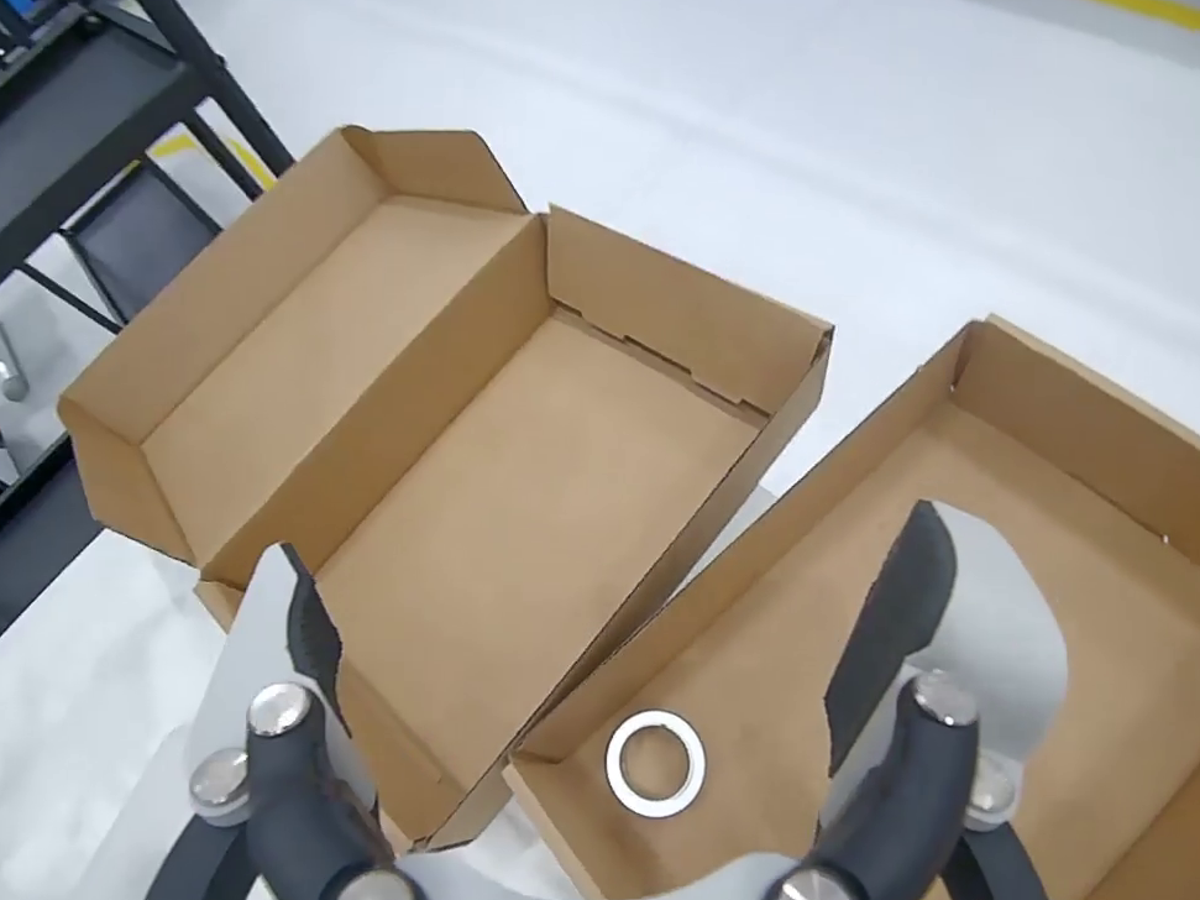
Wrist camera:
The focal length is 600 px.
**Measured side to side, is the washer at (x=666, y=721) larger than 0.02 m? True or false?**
True

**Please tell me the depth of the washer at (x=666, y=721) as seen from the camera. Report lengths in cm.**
I'd estimate 30.4 cm.

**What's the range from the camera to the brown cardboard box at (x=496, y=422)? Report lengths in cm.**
The camera is 41.2 cm from the brown cardboard box at (x=496, y=422).

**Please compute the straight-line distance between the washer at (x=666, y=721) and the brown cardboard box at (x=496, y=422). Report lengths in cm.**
They're about 22.3 cm apart.

